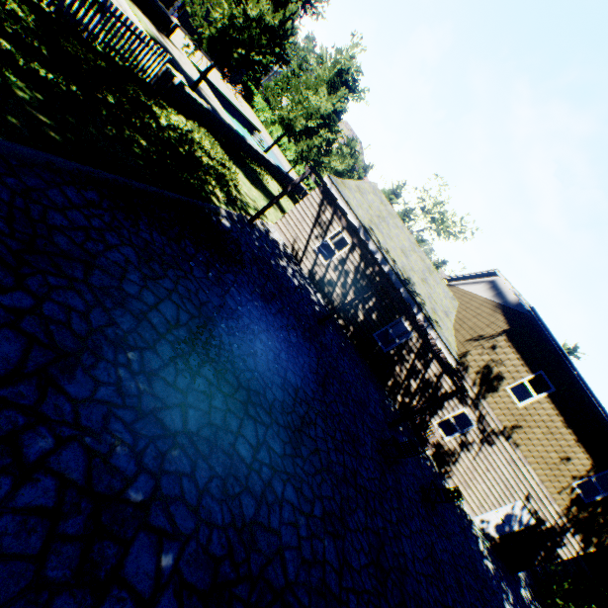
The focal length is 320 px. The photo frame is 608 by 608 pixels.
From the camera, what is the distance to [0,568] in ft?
7.57

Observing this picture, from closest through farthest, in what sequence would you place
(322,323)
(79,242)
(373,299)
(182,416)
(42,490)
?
1. (42,490)
2. (182,416)
3. (79,242)
4. (322,323)
5. (373,299)

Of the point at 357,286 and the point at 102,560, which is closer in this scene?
the point at 102,560

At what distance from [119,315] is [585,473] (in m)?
18.6

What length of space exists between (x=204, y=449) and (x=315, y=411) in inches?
154

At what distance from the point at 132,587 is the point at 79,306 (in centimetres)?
315

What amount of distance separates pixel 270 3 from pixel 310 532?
16.5 metres

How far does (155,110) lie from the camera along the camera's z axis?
1100 cm

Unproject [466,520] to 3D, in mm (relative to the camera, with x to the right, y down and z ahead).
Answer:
(7030, 9394, 13574)

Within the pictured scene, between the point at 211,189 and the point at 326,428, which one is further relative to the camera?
the point at 211,189

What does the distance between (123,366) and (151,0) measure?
983 inches

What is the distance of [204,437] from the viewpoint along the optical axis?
179 inches

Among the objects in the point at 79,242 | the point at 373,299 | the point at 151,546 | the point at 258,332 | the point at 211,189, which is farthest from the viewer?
the point at 373,299

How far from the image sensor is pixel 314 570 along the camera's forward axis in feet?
15.8

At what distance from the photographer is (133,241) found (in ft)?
19.1

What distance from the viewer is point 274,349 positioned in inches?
314

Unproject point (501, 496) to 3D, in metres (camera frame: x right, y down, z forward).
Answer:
(9.12, 8.89, 14.44)

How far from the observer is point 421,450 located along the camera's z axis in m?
14.2

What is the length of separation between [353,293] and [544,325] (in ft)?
25.0

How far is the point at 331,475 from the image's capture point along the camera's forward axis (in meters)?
6.78

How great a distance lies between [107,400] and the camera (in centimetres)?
369

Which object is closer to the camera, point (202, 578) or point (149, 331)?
point (202, 578)

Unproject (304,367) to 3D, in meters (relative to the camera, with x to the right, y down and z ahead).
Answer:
(0.03, 1.79, 8.89)
